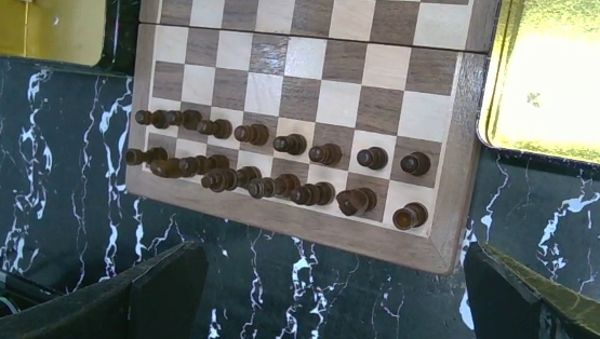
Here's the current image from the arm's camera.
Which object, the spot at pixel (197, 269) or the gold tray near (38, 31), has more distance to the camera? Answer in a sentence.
Given the spot at pixel (197, 269) and the gold tray near (38, 31), the farther one from the lens is the gold tray near (38, 31).

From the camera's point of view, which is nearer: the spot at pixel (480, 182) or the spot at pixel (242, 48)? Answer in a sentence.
Looking at the spot at pixel (480, 182) and the spot at pixel (242, 48), what sits nearer the lens is the spot at pixel (480, 182).

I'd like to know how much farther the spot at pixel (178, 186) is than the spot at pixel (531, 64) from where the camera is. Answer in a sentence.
In this image, the spot at pixel (178, 186) is behind the spot at pixel (531, 64) by roughly 109mm.

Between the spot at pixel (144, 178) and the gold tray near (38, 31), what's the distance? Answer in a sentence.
The direct distance between the spot at pixel (144, 178) and the gold tray near (38, 31) works out to 213mm.

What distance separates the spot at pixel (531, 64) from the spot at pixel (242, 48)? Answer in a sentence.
The spot at pixel (531, 64) and the spot at pixel (242, 48) sit about 206mm from each other.

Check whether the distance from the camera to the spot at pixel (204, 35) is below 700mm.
Yep

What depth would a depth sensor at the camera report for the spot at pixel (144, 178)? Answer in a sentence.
The distance from the camera to the spot at pixel (144, 178) is 416mm.

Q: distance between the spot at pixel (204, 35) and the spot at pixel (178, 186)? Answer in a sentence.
The distance separating the spot at pixel (204, 35) and the spot at pixel (178, 186) is roughly 122mm.

